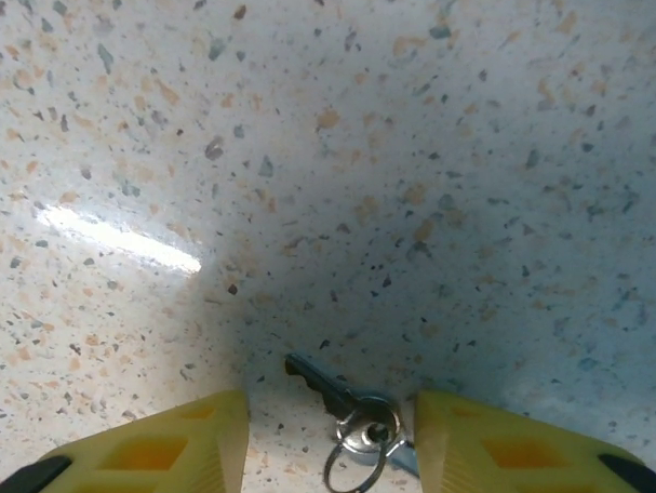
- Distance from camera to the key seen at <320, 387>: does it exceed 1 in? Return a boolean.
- True
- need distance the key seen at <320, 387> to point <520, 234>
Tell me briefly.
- Looks like 2.0 in.
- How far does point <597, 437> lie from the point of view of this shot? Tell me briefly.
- That's 3.6 in.
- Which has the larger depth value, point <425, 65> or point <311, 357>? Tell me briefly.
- Point <311, 357> is the farther one.
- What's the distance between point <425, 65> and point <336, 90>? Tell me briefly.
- Around 0.6 in.
